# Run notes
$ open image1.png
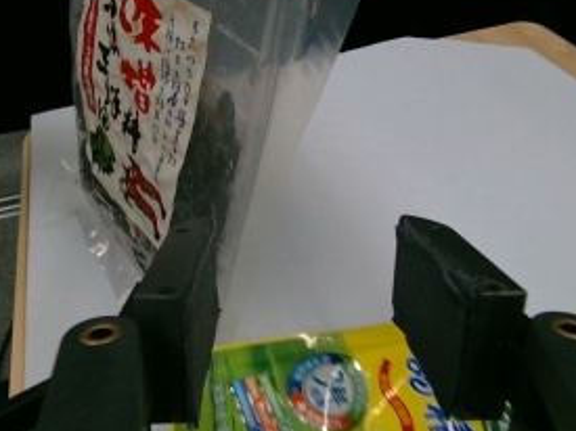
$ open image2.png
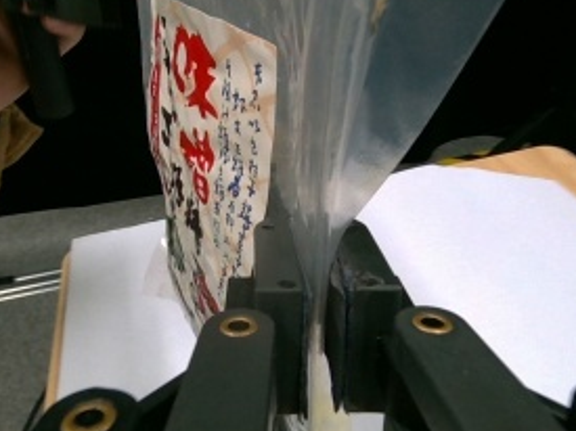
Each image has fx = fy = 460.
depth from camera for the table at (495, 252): From the lens, the table at (495, 252) is about 41.8 centimeters away.
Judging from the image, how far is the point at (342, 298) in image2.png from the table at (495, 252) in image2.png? Straight-line distance, the point at (342, 298) in image2.png to the table at (495, 252) in image2.png: 38.2 centimeters.
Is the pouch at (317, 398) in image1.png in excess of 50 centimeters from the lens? no
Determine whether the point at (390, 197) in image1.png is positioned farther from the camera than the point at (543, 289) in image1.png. yes
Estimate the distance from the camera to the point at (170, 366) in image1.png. The picture puts the point at (170, 366) in image1.png at a depth of 7.1 centimeters.
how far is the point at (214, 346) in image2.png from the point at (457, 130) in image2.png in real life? Straight-line distance, the point at (457, 130) in image2.png to the point at (214, 346) in image2.png: 144.7 centimeters.
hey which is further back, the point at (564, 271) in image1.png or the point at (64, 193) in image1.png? Of the pair the point at (564, 271) in image1.png and the point at (64, 193) in image1.png, the one farther out is the point at (64, 193) in image1.png.
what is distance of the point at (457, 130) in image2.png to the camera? The depth of the point at (457, 130) in image2.png is 138.8 centimeters.
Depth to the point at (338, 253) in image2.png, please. The camera's distance to the point at (338, 253) in image2.png comes out to 8.9 centimeters.
